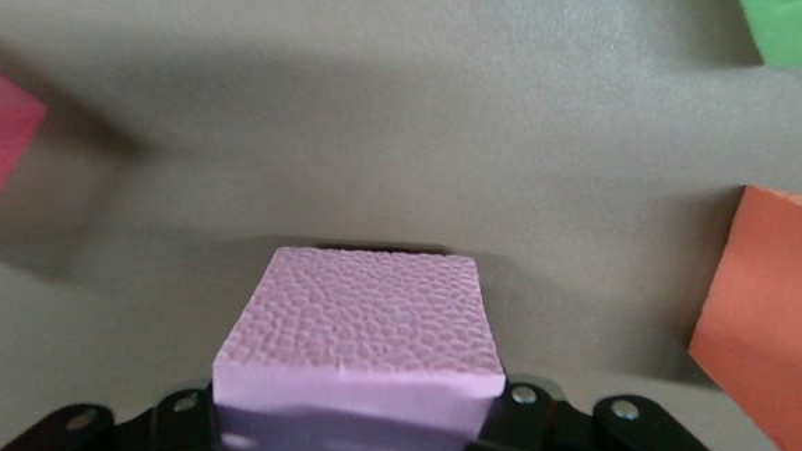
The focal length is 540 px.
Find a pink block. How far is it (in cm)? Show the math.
Pixel: (771, 331)
Edges: (769, 190), (769, 436)
Span in the image = 436 - 190 = 246 px
Actual span ≈ 6.7 cm
Depth = focal length · actual span / span in the image = 540 · 6.7 / 246 = 14.7 cm
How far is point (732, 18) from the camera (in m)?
0.164
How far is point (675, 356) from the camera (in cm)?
18.3
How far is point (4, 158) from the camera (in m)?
0.167
